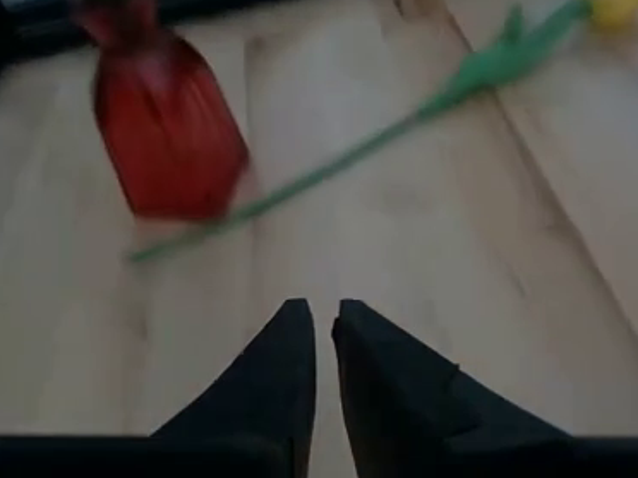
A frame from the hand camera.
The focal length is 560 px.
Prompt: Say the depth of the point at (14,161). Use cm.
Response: 33.2 cm

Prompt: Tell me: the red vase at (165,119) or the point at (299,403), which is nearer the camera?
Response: the point at (299,403)

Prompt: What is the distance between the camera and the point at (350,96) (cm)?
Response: 32.1 cm

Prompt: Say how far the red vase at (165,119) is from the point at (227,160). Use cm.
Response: 4.1 cm

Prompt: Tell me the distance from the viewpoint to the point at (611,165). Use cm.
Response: 26.0 cm

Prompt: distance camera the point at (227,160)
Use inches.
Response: 10.7 in

